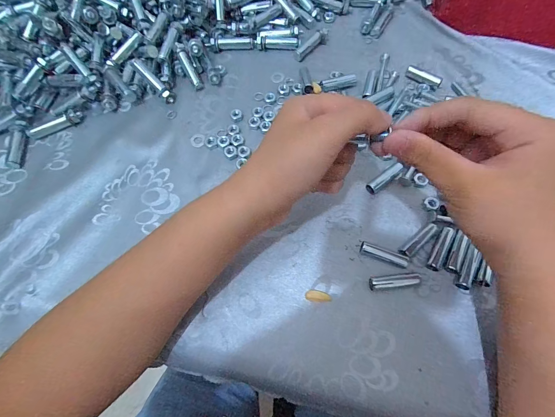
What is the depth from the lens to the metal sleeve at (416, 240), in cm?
24.4
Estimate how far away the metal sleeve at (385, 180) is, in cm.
26.7
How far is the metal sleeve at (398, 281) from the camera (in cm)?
23.2
